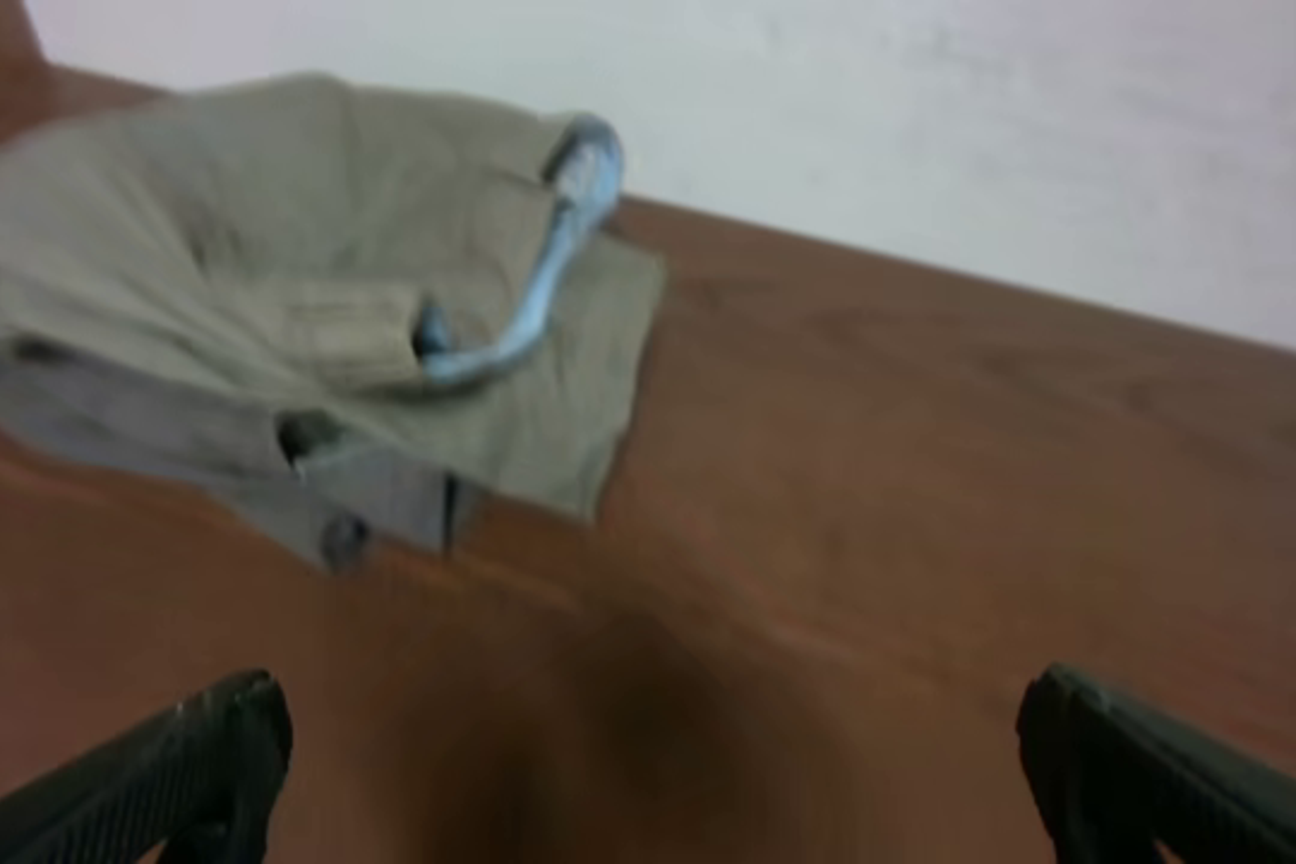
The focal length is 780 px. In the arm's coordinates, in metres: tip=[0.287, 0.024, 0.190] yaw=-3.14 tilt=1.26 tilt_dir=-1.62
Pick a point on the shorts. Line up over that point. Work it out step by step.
Shorts: at (246, 313)
Going straight down, the gripper lands: below the image
Error right in the image ≈ -0.141 m
Error up in the image ≈ 0.197 m
Image right, in the arm's axes = (cos(yaw), sin(yaw)) = (cos(-3.14), sin(-3.14)) = (-1.000, -0.002)
Image up, in the arm's axes = (-sin(yaw), cos(yaw)) = (0.002, -1.000)
Move = error right × image right + error up × image up = -0.141 × (-1.000, -0.002) + 0.197 × (0.002, -1.000) = (0.141, -0.197) m
Goal = tip + move = (0.287, 0.024) + (0.141, -0.197) = (0.428, -0.173) m
Distance to move = √(0.141² + (-0.197)²) = 0.242 m
Already lined up (within 0.02 m)? 0.242 ≥ 0.02, so no
